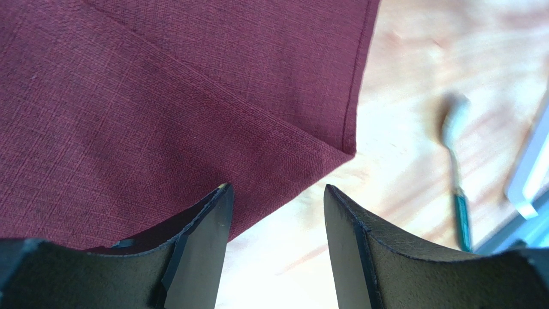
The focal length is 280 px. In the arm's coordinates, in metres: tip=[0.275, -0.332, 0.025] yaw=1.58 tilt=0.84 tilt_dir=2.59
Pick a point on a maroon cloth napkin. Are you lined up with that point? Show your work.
Maroon cloth napkin: pixel (174, 97)
Spot straight below the gripper: (264, 185)
Offset right in the picture ≈ -0.048 m
Offset up in the picture ≈ 0.048 m
Picture right, in the arm's axes = (cos(yaw), sin(yaw)) = (cos(1.58), sin(1.58)) = (-0.009, 1.000)
Picture up, in the arm's axes = (-sin(yaw), cos(yaw)) = (-1.000, -0.009)
Move = offset right · picture right + offset up · picture up = -0.048 · (-0.009, 1.000) + 0.048 · (-1.000, -0.009) = (-0.048, -0.048) m
New position = tip + move = (0.275, -0.332) + (-0.048, -0.048) = (0.227, -0.380) m
Distance to move = √((-0.048)² + (-0.048)²) = 0.068 m
Lined up (within 0.02 m)? 0.068 ≥ 0.02, so no
